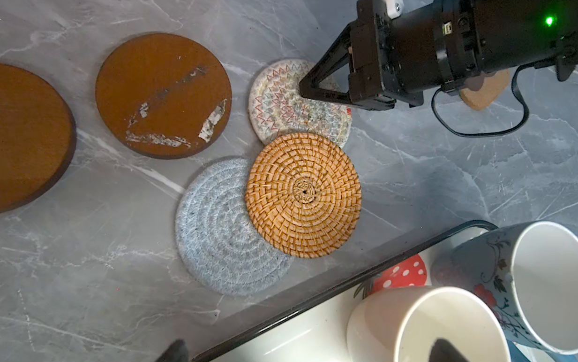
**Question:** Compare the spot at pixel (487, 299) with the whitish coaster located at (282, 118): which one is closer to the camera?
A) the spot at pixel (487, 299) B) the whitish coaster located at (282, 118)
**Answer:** A

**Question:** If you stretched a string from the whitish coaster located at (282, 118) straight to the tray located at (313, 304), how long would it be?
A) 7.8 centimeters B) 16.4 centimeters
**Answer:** B

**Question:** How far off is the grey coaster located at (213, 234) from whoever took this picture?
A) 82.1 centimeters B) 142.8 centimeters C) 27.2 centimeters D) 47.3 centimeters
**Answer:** C

